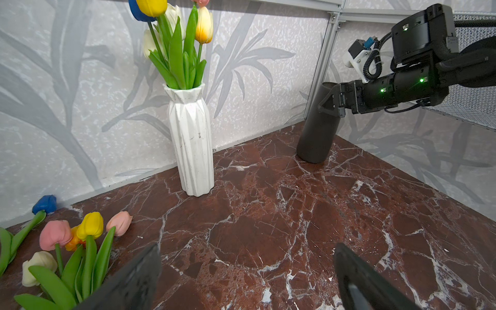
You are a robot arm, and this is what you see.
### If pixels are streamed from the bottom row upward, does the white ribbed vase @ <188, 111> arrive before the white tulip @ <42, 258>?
no

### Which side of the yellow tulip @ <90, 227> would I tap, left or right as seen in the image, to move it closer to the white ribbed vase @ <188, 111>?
left

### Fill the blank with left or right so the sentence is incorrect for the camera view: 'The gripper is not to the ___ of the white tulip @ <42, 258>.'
right

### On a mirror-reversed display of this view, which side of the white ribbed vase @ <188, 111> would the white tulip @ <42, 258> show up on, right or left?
right

